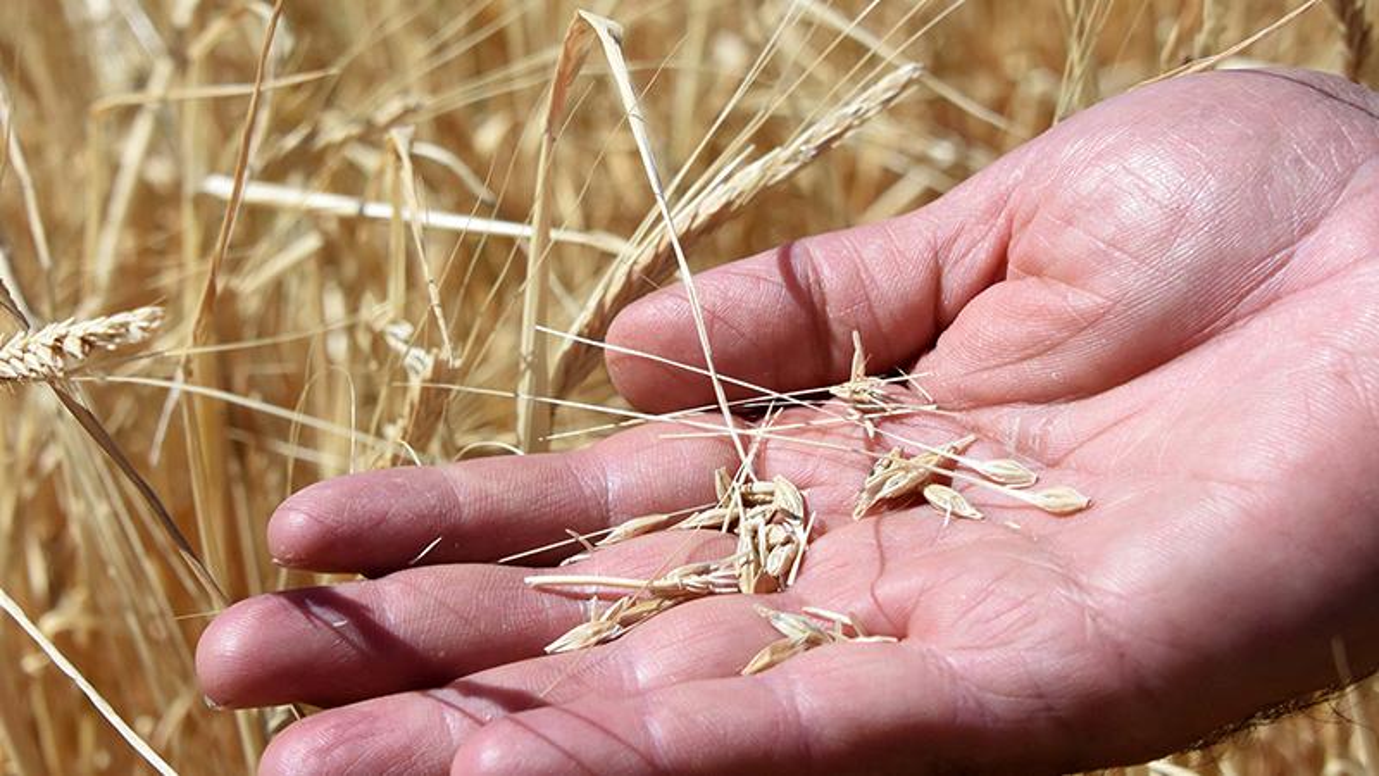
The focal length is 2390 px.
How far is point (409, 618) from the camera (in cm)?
32.8
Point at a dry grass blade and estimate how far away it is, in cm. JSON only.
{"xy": [657, 190], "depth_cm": 33.0}
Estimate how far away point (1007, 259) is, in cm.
37.8
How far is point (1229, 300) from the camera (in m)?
0.348
